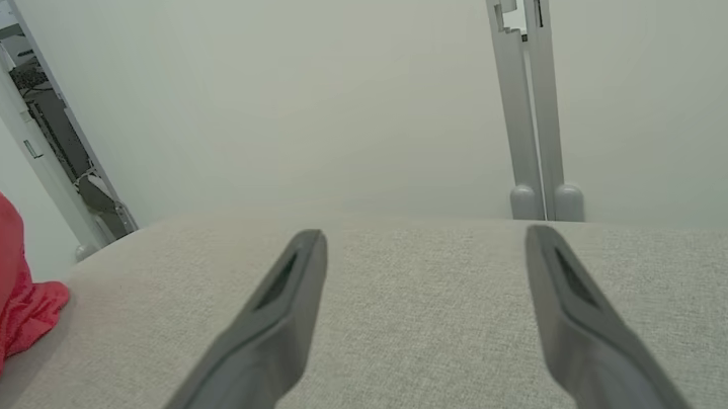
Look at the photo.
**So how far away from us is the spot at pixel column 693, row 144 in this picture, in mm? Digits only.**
598

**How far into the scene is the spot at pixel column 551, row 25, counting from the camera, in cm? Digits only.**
62

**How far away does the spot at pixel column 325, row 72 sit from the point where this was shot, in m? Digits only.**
0.82

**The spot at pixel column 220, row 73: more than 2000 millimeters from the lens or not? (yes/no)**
No

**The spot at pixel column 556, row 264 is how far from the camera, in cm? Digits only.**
10

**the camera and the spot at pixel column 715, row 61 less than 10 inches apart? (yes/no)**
No

